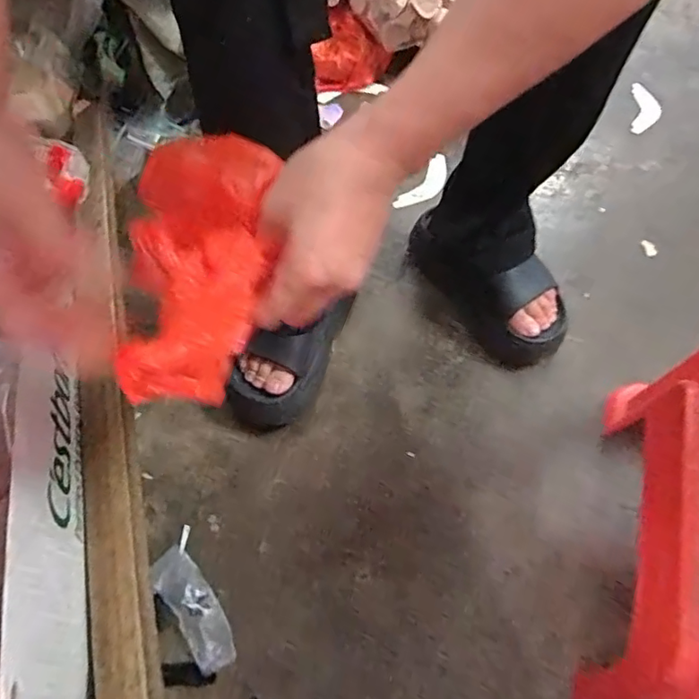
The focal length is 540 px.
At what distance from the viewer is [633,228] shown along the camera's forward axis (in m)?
0.782

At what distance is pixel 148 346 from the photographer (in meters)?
0.256

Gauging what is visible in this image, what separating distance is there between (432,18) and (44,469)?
0.821 meters

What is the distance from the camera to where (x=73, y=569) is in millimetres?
417

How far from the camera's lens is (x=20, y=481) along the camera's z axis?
37.4cm

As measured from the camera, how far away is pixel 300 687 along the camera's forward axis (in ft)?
1.689

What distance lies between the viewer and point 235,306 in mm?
269

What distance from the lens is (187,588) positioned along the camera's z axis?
54.7 cm

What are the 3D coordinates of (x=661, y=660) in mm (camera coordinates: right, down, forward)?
(215, 213, 387)

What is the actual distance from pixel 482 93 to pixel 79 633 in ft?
1.445

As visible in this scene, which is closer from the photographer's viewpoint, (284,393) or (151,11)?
(284,393)

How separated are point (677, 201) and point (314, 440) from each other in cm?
65.7

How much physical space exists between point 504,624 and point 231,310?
426 mm

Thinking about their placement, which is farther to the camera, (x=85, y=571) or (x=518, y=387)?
(x=518, y=387)

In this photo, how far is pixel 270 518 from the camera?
58.5 centimetres

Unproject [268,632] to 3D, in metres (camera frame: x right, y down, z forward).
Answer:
(-0.077, 0.266, 0.531)

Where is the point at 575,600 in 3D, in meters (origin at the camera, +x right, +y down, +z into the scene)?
(0.223, 0.247, 0.550)

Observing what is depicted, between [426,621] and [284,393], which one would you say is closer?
[426,621]

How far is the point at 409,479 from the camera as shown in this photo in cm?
61.7

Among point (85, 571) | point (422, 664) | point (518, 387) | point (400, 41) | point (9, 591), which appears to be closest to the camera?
point (9, 591)

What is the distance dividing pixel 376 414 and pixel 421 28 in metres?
0.637

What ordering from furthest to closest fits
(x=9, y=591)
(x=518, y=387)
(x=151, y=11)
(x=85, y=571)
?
(x=151, y=11)
(x=518, y=387)
(x=85, y=571)
(x=9, y=591)

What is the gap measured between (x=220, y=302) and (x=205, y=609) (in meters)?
0.389
